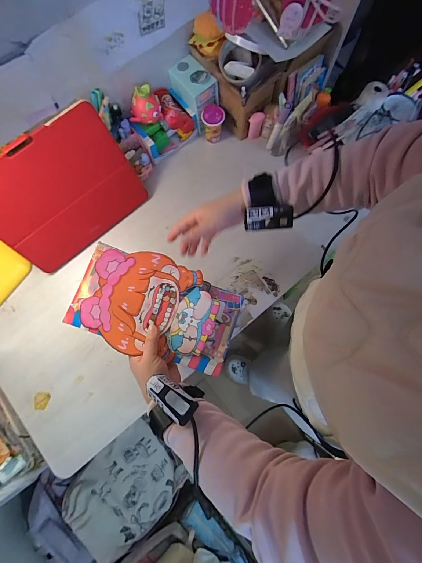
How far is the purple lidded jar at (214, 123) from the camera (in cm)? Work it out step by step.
Endpoints: (216, 104), (207, 141)
Actual span ≈ 8.9 cm
Apparent span = √((216 - 207)² + (141 - 104)²) = 38 px
Focal length ≈ 290 px
Distance = focal length · actual span / apparent span = 290 · 8.9 / 38 = 67.9 cm
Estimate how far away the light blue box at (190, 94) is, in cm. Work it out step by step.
Endpoints: (188, 55), (200, 133)
Actual span ≈ 18.0 cm
Apparent span = √((200 - 188)² + (133 - 55)²) = 79 px
Distance = focal length · actual span / apparent span = 290 · 18.0 / 79 = 66.1 cm
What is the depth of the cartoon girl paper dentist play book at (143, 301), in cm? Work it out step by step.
Endpoints: (83, 277), (229, 343)
Actual span ≈ 26.0 cm
Apparent span = √((229 - 83)² + (343 - 277)²) = 160 px
Distance = focal length · actual span / apparent span = 290 · 26.0 / 160 = 47.1 cm
